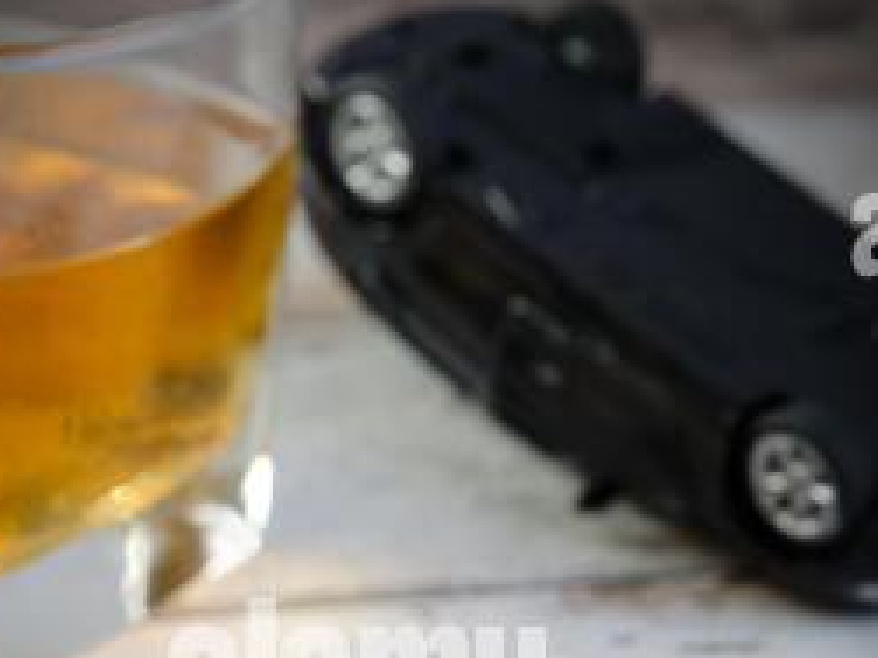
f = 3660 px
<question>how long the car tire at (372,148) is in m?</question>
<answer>0.019</answer>
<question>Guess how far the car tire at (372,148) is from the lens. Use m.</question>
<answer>0.519</answer>
